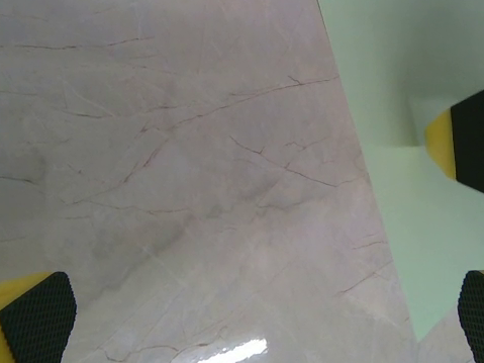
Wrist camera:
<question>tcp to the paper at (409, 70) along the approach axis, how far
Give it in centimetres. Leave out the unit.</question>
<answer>15.7</answer>
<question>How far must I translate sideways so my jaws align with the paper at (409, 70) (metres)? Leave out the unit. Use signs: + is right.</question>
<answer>0.086</answer>
